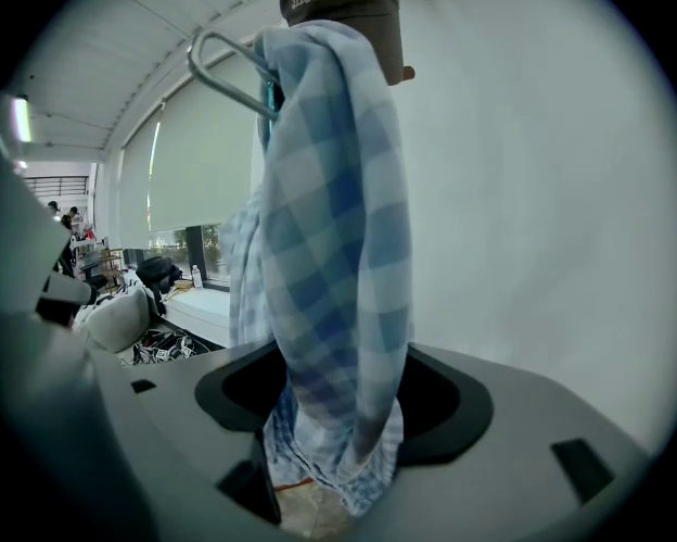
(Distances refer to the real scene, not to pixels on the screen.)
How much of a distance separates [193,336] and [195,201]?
102.6 cm

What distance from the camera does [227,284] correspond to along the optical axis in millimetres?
1188

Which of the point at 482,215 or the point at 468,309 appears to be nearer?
the point at 482,215

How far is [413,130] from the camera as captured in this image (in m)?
0.437

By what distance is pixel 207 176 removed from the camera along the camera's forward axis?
859mm

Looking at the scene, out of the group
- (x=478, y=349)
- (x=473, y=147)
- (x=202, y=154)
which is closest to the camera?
(x=473, y=147)

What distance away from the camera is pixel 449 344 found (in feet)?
1.949

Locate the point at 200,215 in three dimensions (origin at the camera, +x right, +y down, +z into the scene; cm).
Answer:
(-101.3, -39.3, 95.4)

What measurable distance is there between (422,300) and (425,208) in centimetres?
33.6

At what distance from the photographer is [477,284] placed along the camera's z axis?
1.662 feet

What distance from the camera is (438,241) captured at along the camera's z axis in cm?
51.4

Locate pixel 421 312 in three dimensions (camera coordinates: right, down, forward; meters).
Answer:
(0.321, 0.162, 0.590)

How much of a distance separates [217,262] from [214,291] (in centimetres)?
25.4

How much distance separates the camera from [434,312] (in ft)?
1.896

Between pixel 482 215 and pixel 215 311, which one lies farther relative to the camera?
pixel 215 311

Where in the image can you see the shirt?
[328, 229]

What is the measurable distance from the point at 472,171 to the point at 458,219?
0.622 ft

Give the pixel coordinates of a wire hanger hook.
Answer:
(226, 54)

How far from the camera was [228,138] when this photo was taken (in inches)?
30.02
